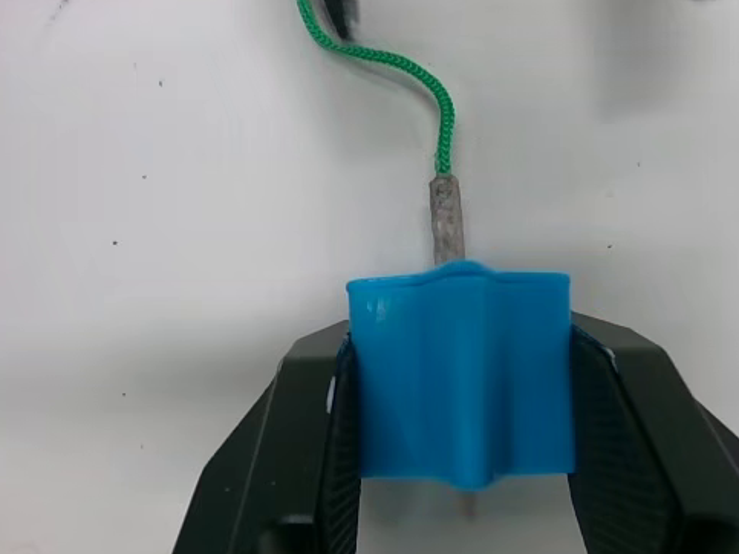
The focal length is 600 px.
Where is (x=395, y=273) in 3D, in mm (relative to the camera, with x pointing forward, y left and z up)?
(103, -5, 1)

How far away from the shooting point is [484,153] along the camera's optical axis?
10.4cm

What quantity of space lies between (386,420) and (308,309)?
0.03 metres

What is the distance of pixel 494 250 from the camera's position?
10.1 centimetres

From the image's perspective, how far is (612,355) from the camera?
7.3 centimetres

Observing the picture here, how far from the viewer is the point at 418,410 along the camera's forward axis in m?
0.08

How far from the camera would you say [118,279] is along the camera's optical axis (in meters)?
0.11

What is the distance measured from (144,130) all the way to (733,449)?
10.4 centimetres

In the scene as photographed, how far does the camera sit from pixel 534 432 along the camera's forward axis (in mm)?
81

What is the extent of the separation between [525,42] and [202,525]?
3.70 inches

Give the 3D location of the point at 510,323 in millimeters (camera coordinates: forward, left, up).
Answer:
(82, -19, -6)

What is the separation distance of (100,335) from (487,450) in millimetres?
70

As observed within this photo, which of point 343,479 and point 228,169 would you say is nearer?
point 343,479

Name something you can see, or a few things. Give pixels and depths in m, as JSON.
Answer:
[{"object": "blue block", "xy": [458, 375], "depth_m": 0.078}]

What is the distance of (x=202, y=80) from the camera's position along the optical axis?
0.11 m

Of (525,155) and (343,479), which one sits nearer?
(343,479)

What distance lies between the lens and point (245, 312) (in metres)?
0.10

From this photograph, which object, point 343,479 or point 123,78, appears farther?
point 123,78
